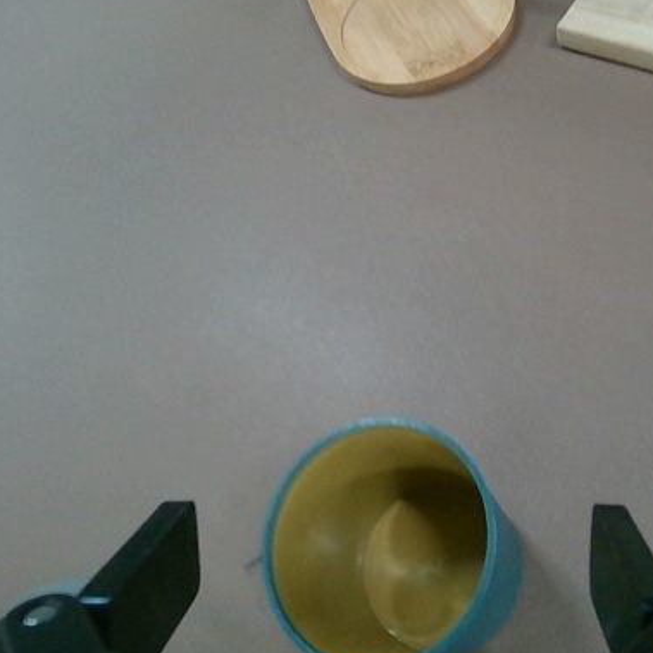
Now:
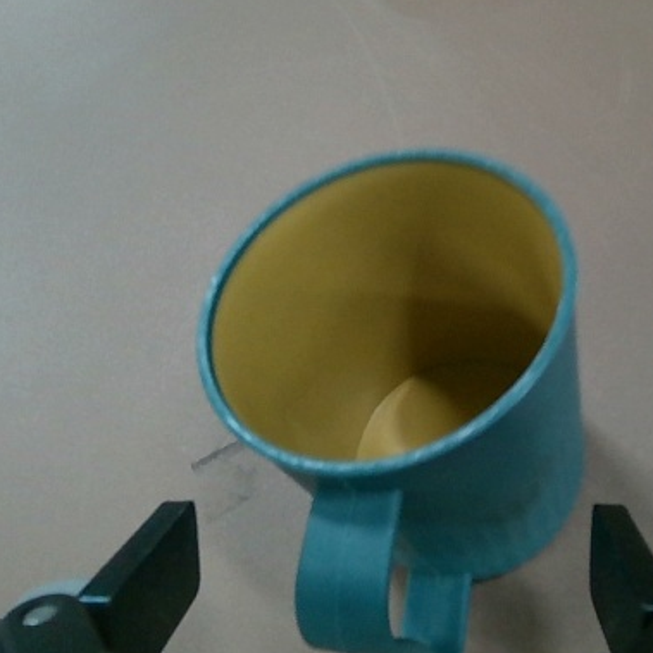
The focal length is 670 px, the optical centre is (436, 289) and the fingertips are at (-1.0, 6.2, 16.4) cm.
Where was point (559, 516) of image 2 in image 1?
[510, 602]
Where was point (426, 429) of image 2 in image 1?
[411, 545]
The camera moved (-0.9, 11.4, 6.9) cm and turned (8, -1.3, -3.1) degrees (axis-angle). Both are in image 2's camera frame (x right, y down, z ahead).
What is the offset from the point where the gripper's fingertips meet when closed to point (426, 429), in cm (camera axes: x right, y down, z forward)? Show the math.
Match in image 1: (411, 545)
Lens distortion: small
Without the rotation = (411, 545) rotated by (-8, 1.3, 3.1) degrees = (408, 657)
Parallax in y = 657 − 429 = 228 px
Pixels from centre = 657 − 289 = 368 px
Depth = (focal length × move down − pixels from centre × move ahead) / parallax = (670 × 11.4 − 368 × 6.9) / 228 = (7638 − 2539.2) / 228 = 5098.8 / 228 = 22.4 cm
Right of the camera = (x − centre x) × depth / focal length = (426 − 436) × 22.4 / 670 = -0.3 cm
Down from the camera = (y − centre y) × depth / focal length = (429 − 289) × 22.4 / 670 = 4.7 cm
From the fingertips = (right, down, depth) − fingertips = (-0.3, 4.7, 22.4) − (-1.0, 6.2, 16.4) = (0.7, -1.5, 6.0) cm
Between the fingers? no
